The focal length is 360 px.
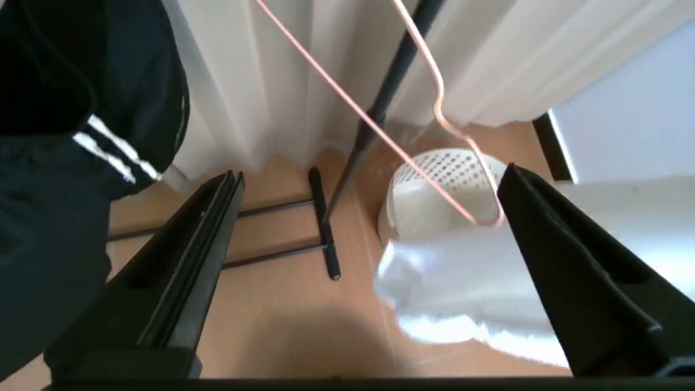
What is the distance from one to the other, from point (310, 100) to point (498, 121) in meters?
0.888

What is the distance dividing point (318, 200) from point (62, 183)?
3.120ft

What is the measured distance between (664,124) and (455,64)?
2.199 ft

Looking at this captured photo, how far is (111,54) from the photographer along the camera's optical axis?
35.3 centimetres

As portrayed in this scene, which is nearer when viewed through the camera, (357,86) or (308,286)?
(357,86)

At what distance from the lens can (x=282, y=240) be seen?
4.138ft

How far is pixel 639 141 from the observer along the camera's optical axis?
3.596 feet

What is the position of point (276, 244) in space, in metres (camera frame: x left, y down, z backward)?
(0.234, 0.174, -1.253)

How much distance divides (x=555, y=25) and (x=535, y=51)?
106 mm

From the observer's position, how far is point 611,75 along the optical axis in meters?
1.133

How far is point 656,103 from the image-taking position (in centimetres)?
102.4

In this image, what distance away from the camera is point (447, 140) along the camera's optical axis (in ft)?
4.781

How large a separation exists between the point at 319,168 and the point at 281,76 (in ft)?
1.833

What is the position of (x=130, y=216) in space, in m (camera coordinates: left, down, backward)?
(0.722, 0.073, -1.208)

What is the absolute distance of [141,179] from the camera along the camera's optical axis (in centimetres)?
46.8

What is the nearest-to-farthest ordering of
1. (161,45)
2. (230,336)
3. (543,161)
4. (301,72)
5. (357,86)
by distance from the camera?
1. (161,45)
2. (301,72)
3. (357,86)
4. (230,336)
5. (543,161)

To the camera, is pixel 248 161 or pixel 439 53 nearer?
pixel 439 53

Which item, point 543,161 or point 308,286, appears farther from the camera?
point 543,161

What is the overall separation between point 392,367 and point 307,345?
0.296 m

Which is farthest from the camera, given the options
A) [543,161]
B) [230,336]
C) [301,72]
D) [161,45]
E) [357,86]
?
[543,161]

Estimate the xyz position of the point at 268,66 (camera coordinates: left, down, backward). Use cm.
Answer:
(17.0, -29.5, -81.5)

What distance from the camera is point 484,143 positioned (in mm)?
1458

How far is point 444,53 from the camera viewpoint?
86.5 cm
